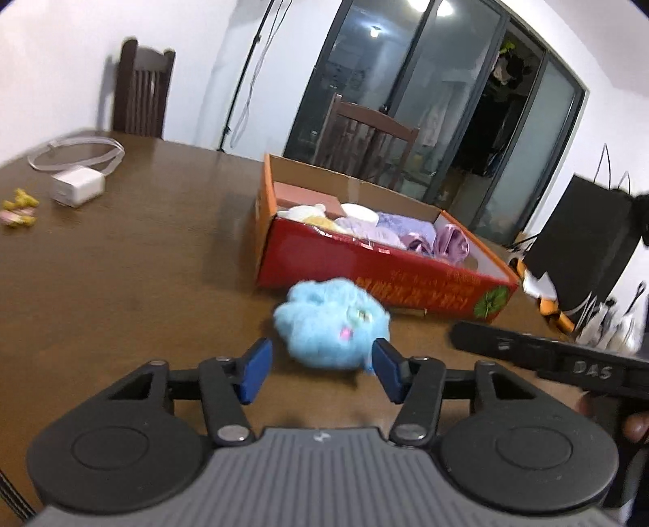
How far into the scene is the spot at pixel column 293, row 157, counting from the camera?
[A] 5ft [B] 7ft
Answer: [B]
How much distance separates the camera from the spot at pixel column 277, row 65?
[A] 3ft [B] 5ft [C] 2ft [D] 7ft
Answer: [B]
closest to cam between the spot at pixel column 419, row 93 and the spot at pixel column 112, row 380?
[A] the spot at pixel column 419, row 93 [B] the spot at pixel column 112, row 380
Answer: [B]
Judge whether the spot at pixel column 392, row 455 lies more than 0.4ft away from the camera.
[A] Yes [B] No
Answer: [B]
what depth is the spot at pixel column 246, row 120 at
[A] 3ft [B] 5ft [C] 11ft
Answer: [B]
